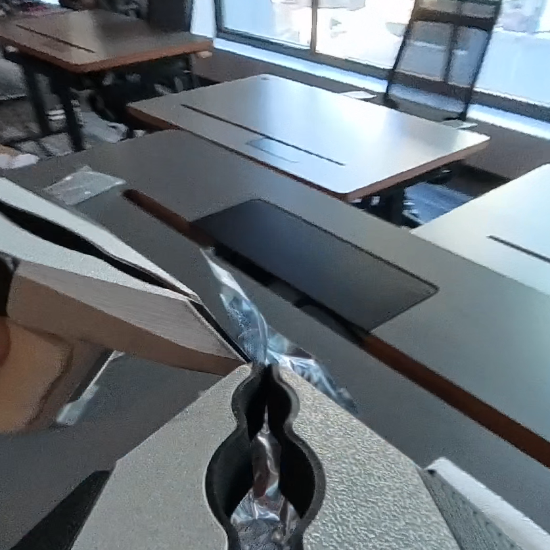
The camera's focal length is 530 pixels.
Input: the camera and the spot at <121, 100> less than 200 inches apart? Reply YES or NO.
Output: YES
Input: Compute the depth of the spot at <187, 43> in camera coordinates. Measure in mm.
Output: approx. 2976 millimetres
